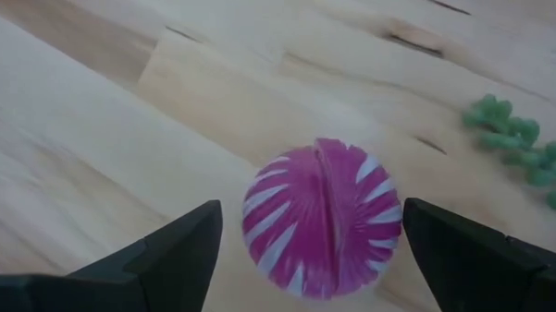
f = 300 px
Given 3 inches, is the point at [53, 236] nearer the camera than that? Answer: Nope
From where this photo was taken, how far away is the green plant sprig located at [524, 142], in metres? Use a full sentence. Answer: The green plant sprig located at [524, 142] sits 0.109 metres from the camera.
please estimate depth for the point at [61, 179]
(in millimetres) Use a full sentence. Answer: The point at [61, 179] appears at a camera distance of 163 millimetres.
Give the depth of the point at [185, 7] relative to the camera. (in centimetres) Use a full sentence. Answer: From the viewpoint of this photo, the point at [185, 7] is 15.6 centimetres away.
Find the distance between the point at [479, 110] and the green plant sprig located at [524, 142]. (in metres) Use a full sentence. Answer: Measured in 3D, the distance from the point at [479, 110] to the green plant sprig located at [524, 142] is 0.019 metres.
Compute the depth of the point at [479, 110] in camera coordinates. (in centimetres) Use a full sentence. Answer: The estimated depth of the point at [479, 110] from the camera is 11.6 centimetres.
